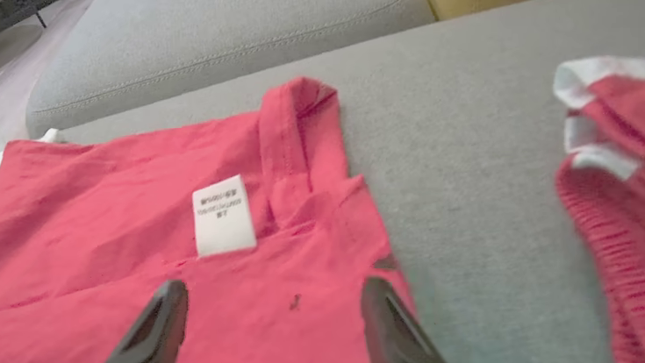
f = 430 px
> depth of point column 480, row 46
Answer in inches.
12.6 in
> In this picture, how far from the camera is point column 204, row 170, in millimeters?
241 mm
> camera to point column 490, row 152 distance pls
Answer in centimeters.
23.4 cm
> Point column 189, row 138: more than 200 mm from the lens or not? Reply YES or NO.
YES
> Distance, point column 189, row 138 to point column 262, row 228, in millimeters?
118 mm
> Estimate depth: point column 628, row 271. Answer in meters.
0.149 m
